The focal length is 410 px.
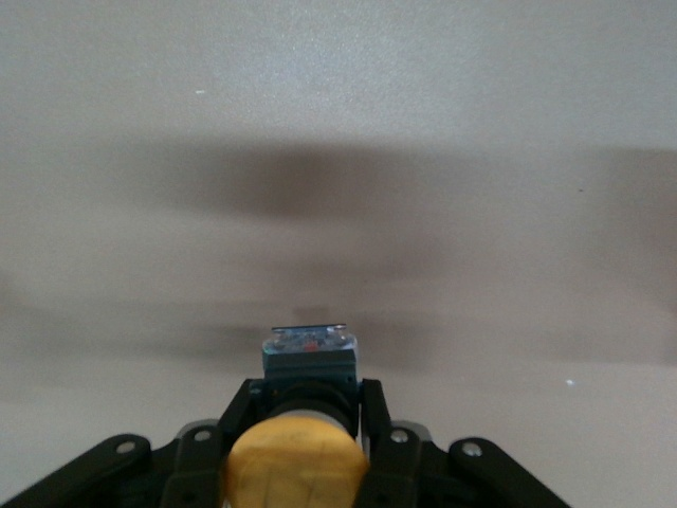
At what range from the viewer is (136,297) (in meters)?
0.20

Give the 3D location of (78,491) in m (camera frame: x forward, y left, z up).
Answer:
(0.094, 0.061, -0.054)

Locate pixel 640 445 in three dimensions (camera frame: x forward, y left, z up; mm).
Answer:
(231, -171, -108)

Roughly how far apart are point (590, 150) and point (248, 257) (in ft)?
0.53

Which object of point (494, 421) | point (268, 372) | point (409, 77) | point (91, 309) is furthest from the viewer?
point (494, 421)

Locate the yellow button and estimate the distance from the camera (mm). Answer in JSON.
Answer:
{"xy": [297, 464], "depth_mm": 101}

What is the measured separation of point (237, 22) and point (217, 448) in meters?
0.15

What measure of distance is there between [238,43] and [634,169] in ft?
0.59

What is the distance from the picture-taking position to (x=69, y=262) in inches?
7.47

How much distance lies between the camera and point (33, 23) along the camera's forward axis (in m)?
0.16

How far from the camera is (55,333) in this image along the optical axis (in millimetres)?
200

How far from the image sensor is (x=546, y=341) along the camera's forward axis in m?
0.21

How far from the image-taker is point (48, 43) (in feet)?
0.53

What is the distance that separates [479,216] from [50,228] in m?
0.20

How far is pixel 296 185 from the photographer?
18.2cm

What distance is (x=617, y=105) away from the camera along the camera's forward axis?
0.17m

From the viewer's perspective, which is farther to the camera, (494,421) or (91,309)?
(494,421)
